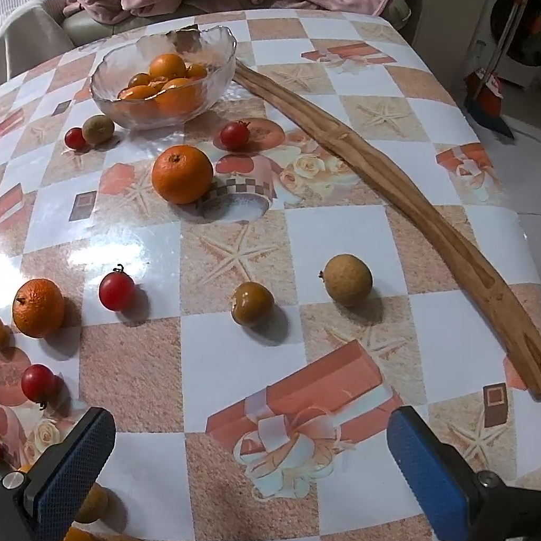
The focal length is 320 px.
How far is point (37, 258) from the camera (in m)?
0.198
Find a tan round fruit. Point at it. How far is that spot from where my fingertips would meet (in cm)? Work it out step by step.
Where the fingertips would meet: at (252, 407), depth ≈ 12.9 cm
Tan round fruit: at (346, 278), depth ≈ 15.4 cm
Ahead = object depth - fingertip depth = 15.4 - 12.9 = 2.5 cm
Right of the fingertips ≈ 4.7 cm
Down from the fingertips ≈ -5.6 cm
Distance = √(ahead² + right² + down²) = √(2.5² + 4.7² + (-5.6)²) = 7.7 cm
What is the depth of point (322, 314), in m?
0.173
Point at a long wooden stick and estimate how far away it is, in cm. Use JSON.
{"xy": [446, 239], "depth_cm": 16.8}
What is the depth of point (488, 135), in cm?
90.2
